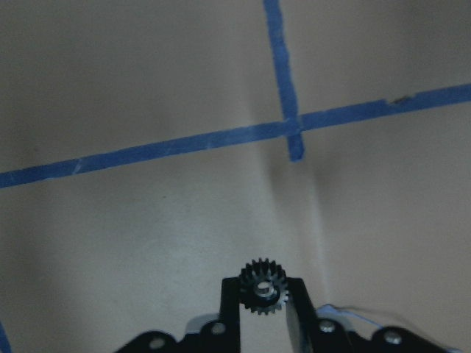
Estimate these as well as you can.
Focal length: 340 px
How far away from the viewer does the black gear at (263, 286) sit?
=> 156 mm
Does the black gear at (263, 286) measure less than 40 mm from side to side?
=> Yes
